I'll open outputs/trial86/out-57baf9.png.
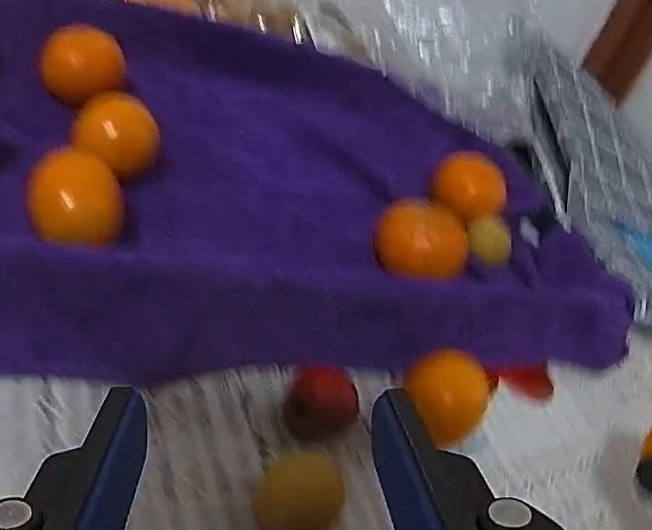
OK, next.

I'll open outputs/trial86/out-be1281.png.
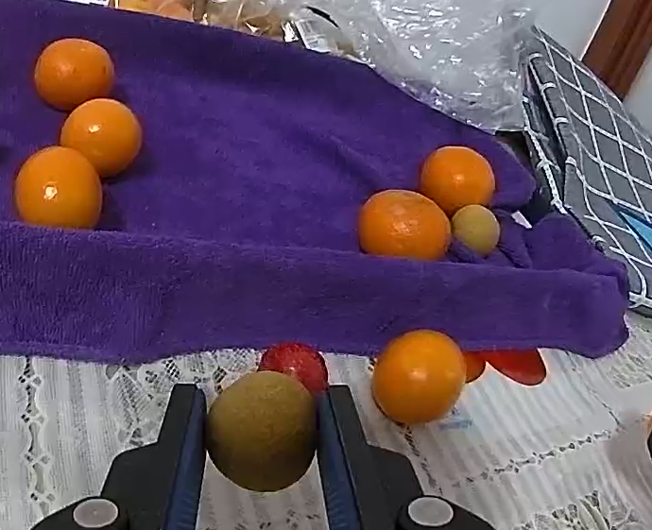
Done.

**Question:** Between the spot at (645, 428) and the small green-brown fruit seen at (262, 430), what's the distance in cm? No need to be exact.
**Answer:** Around 24 cm.

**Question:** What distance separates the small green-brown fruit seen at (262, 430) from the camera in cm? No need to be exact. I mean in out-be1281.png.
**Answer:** Around 11 cm.

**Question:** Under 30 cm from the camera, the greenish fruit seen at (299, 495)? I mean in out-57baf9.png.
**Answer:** Yes.

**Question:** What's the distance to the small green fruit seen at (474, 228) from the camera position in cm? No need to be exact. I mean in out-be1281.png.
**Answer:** Around 29 cm.

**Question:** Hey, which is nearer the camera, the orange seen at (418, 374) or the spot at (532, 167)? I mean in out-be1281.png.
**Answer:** The orange seen at (418, 374).

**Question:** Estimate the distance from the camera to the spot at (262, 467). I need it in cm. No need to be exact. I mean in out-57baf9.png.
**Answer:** Around 16 cm.

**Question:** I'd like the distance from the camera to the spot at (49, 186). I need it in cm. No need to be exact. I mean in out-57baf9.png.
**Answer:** Around 16 cm.

